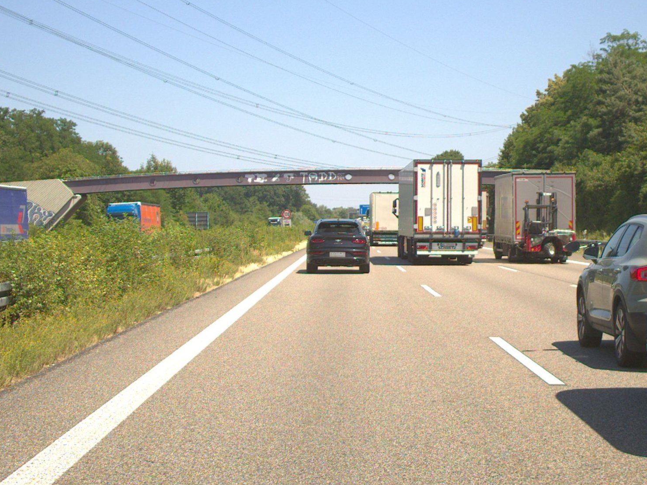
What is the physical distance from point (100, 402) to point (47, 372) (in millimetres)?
2682

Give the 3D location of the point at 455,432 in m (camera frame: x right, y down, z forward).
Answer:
(0.96, 1.38, 10.93)

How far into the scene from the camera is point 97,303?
70.1 ft

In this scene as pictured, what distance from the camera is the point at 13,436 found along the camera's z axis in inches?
422

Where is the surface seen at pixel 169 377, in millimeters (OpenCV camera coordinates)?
(-1516, 1325, 14816)

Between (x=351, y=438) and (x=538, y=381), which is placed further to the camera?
(x=538, y=381)

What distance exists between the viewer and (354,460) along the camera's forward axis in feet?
31.8

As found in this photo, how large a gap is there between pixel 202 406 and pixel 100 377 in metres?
2.55

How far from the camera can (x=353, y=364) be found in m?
16.3

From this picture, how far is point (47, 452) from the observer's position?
32.9 feet

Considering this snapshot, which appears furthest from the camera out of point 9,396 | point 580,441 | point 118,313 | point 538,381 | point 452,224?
point 452,224

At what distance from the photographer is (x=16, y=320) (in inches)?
663

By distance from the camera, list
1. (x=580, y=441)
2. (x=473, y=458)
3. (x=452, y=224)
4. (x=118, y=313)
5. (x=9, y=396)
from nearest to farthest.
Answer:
(x=473, y=458)
(x=580, y=441)
(x=9, y=396)
(x=118, y=313)
(x=452, y=224)

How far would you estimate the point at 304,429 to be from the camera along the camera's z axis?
11.1 m

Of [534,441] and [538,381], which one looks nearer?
[534,441]

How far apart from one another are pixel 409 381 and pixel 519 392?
4.17ft

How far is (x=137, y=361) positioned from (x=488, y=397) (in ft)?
16.0

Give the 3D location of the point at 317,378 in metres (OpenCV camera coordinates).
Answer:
(-0.05, 1.33, 14.76)

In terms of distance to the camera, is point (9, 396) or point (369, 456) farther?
point (9, 396)

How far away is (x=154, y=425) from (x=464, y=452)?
2.64 m

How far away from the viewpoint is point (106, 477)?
915cm

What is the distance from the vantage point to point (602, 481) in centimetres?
897

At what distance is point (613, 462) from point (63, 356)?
313 inches
